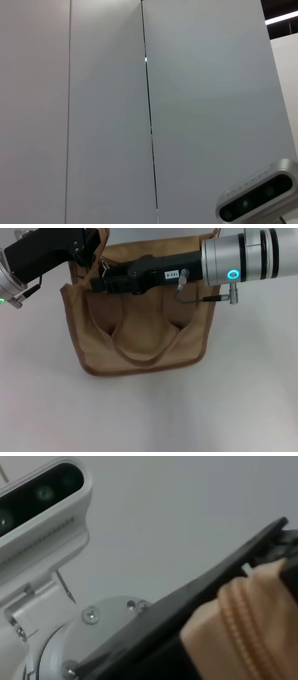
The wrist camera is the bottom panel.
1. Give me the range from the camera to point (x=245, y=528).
28.7 inches.
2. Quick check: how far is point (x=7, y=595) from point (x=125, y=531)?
16.3 inches.
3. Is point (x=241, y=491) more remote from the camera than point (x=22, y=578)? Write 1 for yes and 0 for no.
1
